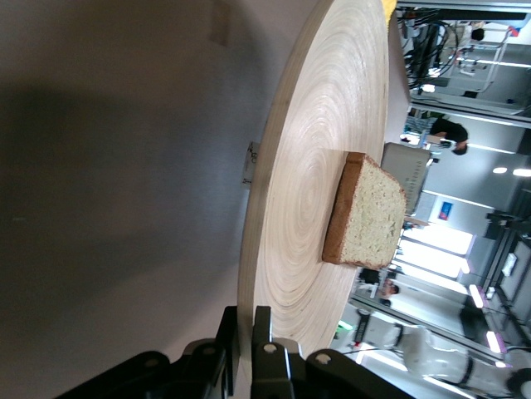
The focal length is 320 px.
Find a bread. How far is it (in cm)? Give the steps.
Pixel: (364, 211)
Endpoints: (355, 265), (379, 167)
Size in pixels = √((379 − 355)² + (265 − 167)²) = 101 px
Actual size ≈ 9.8 cm
Depth = focal length × actual size ÷ size in pixels = 320 × 9.8 ÷ 101 = 31.0 cm
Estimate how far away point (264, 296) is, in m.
0.203
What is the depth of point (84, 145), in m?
0.174
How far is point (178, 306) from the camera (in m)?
0.301
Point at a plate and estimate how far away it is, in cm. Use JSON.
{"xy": [307, 166], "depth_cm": 23.1}
